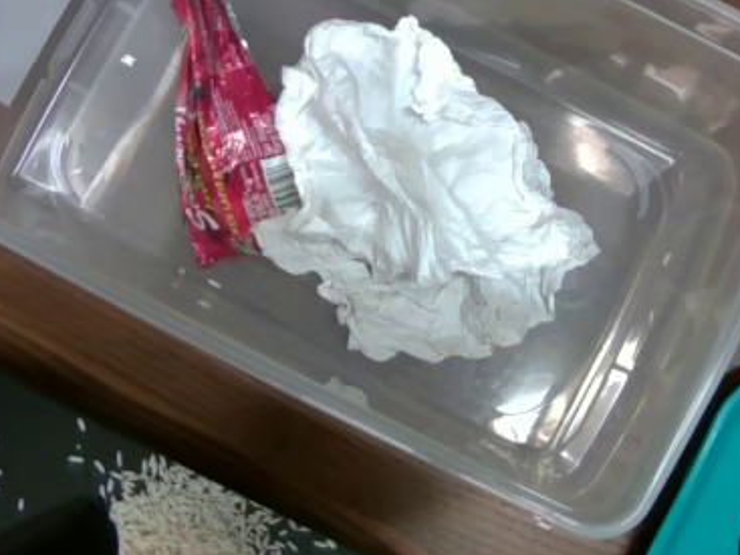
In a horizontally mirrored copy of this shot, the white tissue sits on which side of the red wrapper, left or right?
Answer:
left
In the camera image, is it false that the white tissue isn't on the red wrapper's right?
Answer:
yes
